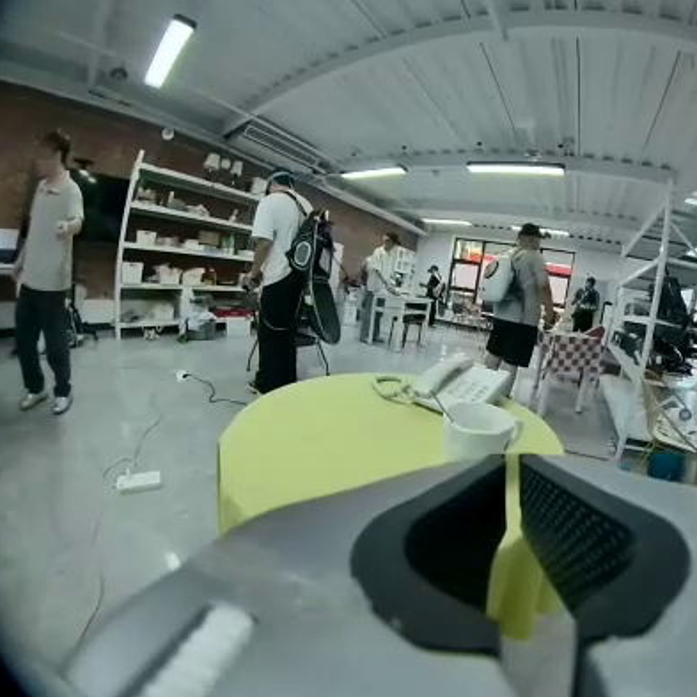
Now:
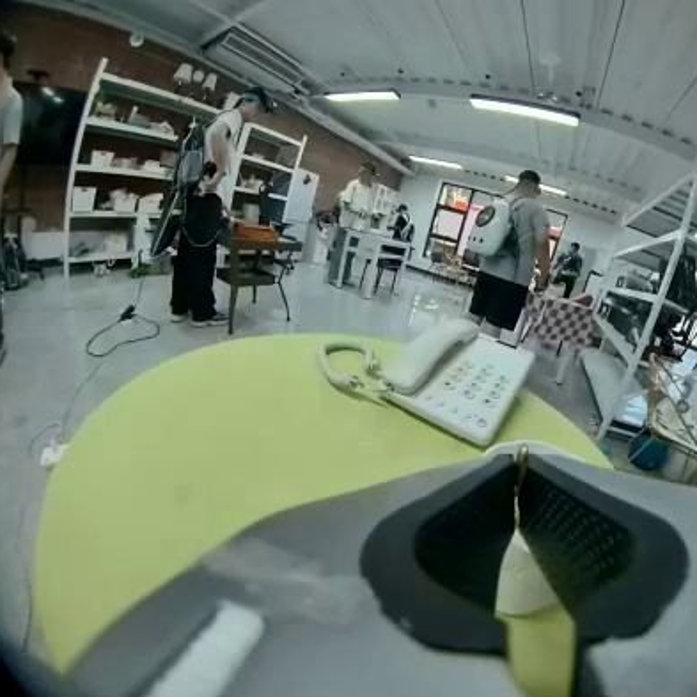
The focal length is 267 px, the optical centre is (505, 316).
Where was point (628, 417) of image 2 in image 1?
[639, 433]
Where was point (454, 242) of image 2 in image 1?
[473, 291]
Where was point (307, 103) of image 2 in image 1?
[325, 181]
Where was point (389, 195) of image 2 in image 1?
[407, 256]
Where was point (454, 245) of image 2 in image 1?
[473, 295]
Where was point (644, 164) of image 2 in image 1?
[634, 195]
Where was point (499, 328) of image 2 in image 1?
[515, 367]
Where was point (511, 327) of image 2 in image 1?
[526, 364]
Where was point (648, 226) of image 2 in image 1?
[643, 252]
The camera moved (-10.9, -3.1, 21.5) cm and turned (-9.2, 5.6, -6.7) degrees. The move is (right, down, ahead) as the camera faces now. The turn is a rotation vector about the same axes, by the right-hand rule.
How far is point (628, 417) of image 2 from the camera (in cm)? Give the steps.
Match in image 1: (639, 433)
Lens distortion: too large to triangulate
Depth by eye ≈ 159.7 cm
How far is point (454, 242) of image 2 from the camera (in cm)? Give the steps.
Match in image 1: (473, 291)
Lens distortion: small
Corrected for the turn = (473, 291) rotated by (9.2, -5.6, 6.7) degrees = (451, 241)
Parallax in x = 451 - 454 = -3 px, too small to triangulate
Depth by eye ≈ 414.9 cm
